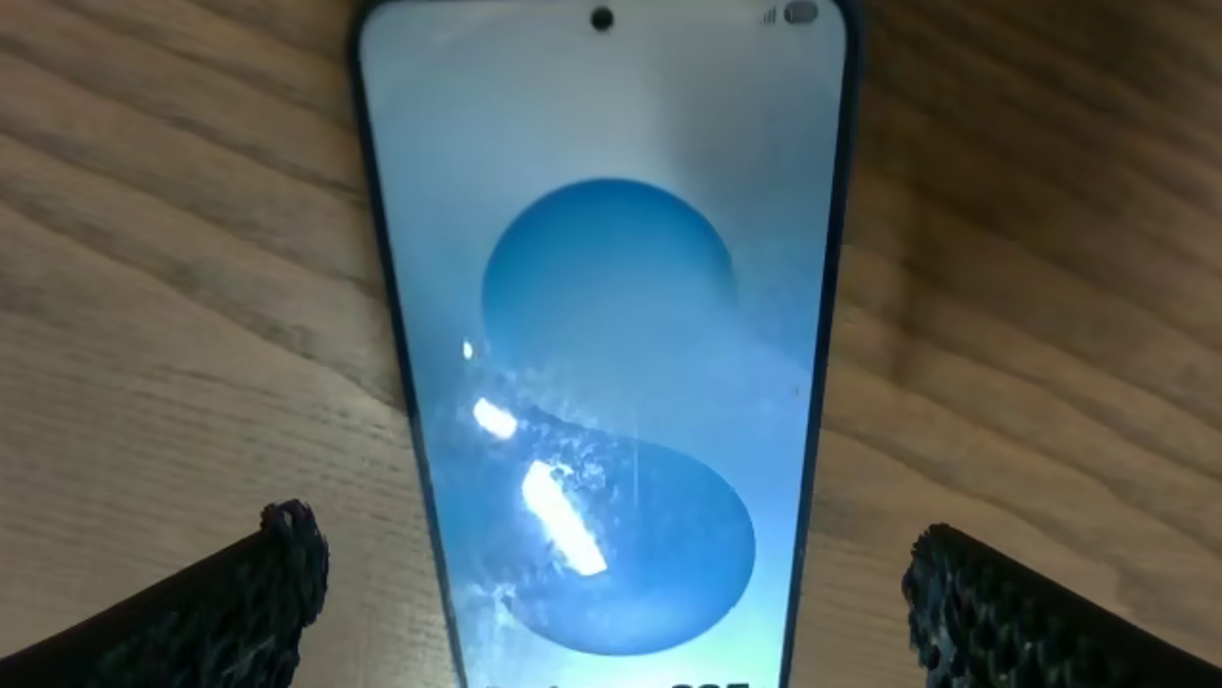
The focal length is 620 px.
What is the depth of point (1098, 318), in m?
0.116
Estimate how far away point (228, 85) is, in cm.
9.7
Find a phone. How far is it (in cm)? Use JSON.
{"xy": [608, 140], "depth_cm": 9.2}
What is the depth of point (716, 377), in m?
0.107
